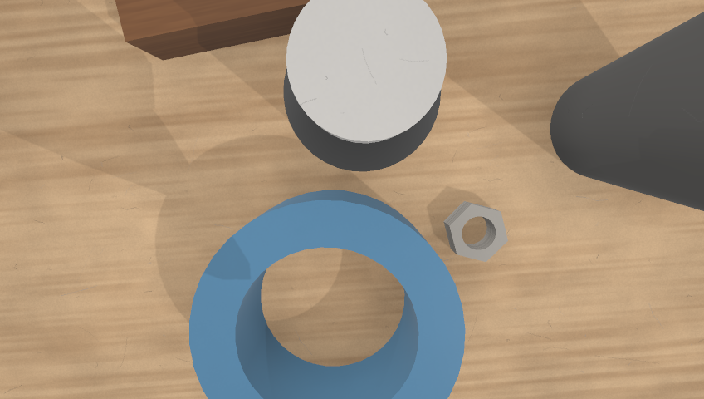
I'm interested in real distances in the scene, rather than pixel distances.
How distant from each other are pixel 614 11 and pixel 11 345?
35.6 cm

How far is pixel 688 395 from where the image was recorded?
225mm

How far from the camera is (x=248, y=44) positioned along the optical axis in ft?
0.676

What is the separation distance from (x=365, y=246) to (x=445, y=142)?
0.252 ft

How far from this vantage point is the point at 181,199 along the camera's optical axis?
0.215 metres

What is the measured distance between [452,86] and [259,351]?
0.160 m

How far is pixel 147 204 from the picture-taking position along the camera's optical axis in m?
0.215

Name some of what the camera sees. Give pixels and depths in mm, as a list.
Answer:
- nut (490, 238): 208 mm
- bottle (364, 80): 78 mm
- cup (641, 119): 132 mm

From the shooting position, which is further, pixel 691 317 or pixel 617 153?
pixel 691 317

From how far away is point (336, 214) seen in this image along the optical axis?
0.546 feet

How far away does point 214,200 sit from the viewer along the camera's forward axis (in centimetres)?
21.5

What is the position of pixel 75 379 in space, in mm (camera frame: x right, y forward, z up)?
(-150, 225, -97)

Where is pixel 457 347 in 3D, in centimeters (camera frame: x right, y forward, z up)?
(4.3, 17.2, -6.1)

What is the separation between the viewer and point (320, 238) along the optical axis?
16.8 cm

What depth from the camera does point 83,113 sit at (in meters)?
0.210

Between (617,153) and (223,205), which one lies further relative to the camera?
(223,205)

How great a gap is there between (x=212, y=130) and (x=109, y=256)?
8.7cm
